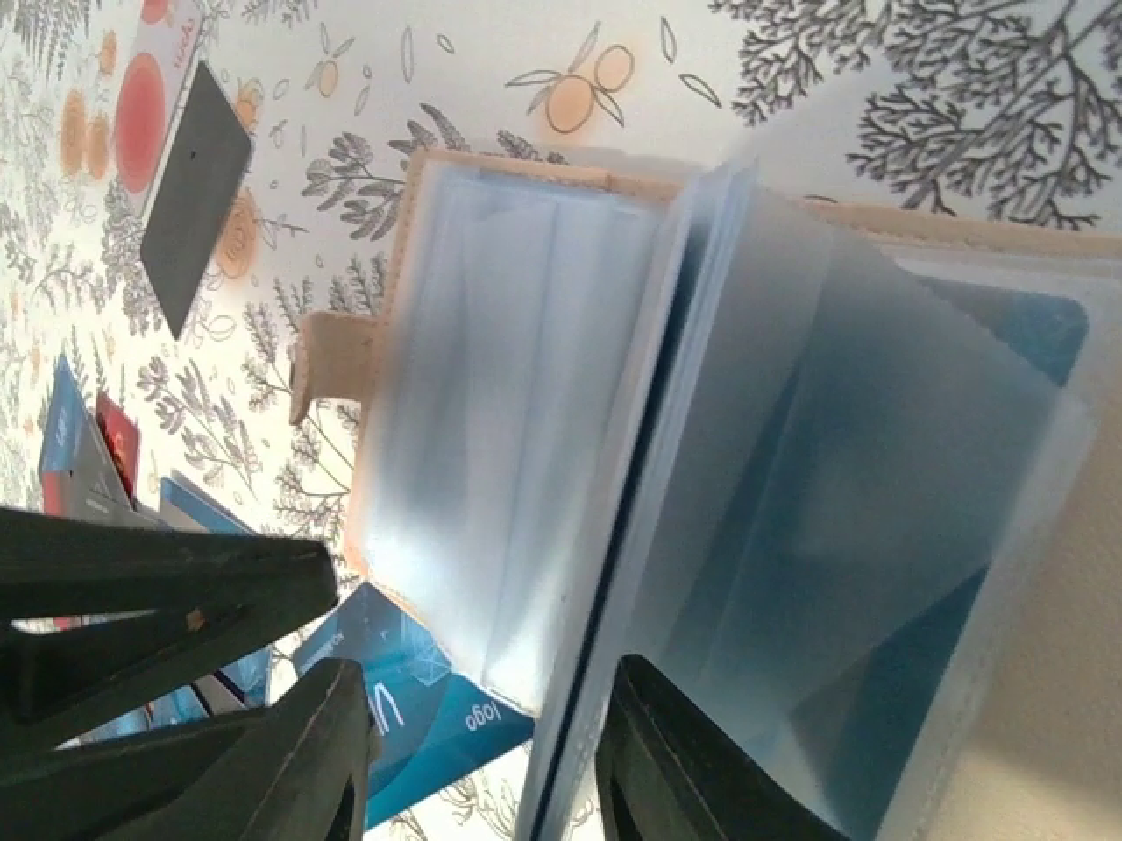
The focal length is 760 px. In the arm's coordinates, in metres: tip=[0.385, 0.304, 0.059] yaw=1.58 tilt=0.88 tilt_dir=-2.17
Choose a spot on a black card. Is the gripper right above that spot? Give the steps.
Black card: at (191, 197)
Going straight down, the gripper lands at: (655, 639)
Gap right in the image: about -0.195 m
Gap up in the image: about 0.120 m
Image right, in the arm's axes = (cos(yaw), sin(yaw)) = (cos(1.58), sin(1.58)) = (-0.009, 1.000)
Image up, in the arm's axes = (-sin(yaw), cos(yaw)) = (-1.000, -0.009)
Move = gap right * image right + gap up * image up = -0.195 * (-0.009, 1.000) + 0.120 * (-1.000, -0.009) = (-0.118, -0.196) m
Target = tip + move = (0.385, 0.304) + (-0.118, -0.196) = (0.267, 0.108) m
Length of the move = sqrt((-0.118)^2 + (-0.196)^2) = 0.229 m
Lined up (within 0.02 m)? 0.229 >= 0.02, so no
